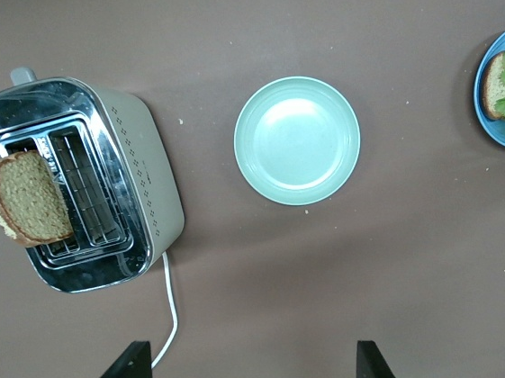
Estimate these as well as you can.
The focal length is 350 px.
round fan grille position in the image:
no round fan grille in this image
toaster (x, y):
144,176
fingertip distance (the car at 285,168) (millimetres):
no car in this image
